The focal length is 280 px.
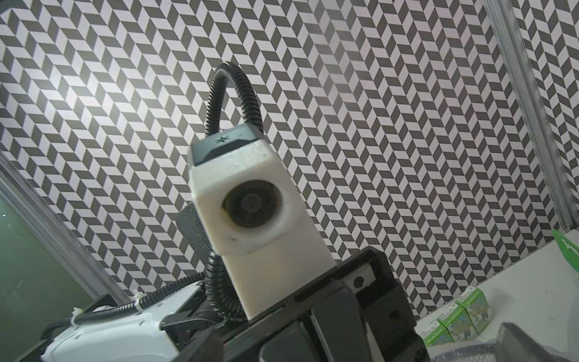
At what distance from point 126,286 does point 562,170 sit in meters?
1.048

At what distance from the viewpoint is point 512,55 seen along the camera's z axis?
0.495 metres

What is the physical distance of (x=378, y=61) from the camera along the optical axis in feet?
1.767

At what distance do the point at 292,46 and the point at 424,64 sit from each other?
0.891 feet

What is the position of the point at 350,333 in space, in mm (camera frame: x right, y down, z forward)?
(23, 53, 100)

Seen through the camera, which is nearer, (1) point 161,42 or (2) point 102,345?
(2) point 102,345

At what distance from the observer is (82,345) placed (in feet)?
1.017

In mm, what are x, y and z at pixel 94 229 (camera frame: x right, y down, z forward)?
(-421, 101, 700)

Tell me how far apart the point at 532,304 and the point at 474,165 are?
284mm

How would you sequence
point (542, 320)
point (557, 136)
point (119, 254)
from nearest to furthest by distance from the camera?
point (542, 320), point (557, 136), point (119, 254)

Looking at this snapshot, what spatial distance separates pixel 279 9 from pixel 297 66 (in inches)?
3.95

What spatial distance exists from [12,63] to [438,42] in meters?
0.821

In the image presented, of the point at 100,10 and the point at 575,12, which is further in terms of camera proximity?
the point at 100,10

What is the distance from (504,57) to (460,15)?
0.420 ft

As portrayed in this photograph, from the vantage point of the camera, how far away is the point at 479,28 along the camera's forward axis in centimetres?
49.8

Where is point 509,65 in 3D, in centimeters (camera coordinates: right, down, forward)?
(46.4, -22.9, 50.4)

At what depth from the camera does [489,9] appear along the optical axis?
19.04 inches

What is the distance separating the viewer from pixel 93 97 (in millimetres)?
620

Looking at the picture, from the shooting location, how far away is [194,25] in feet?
1.844

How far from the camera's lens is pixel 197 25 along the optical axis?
561 millimetres

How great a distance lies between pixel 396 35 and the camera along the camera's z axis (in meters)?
0.522

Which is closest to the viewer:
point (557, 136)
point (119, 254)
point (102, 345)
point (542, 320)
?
point (102, 345)

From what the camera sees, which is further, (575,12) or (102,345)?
(575,12)
